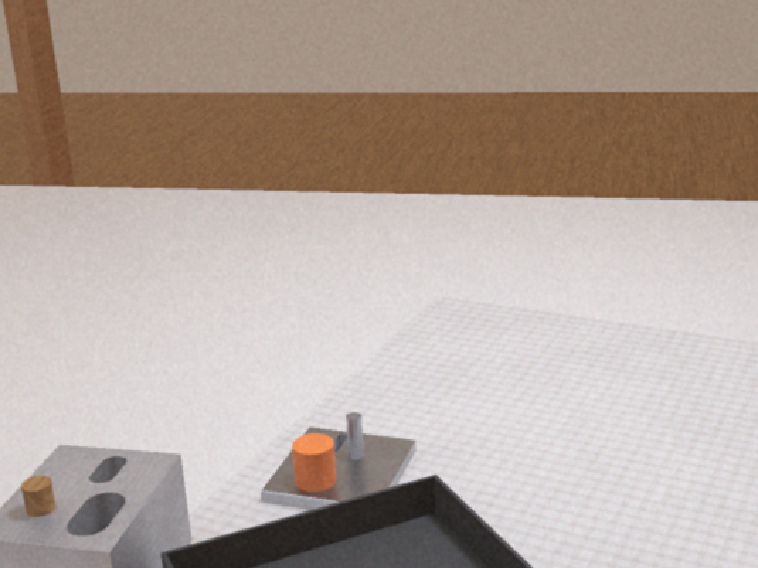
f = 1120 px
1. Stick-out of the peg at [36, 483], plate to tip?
1.5 centimeters.
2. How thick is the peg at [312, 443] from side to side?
2.5 centimeters.
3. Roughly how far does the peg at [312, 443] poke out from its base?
2.6 centimeters.
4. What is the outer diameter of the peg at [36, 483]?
1.5 centimeters.
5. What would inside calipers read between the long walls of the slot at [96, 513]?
2.2 centimeters.
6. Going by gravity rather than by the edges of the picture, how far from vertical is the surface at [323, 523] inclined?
0°.
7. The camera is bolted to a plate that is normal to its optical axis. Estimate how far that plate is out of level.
69°.
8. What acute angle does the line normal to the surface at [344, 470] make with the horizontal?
90°.
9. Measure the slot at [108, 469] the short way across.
1.5 centimeters.
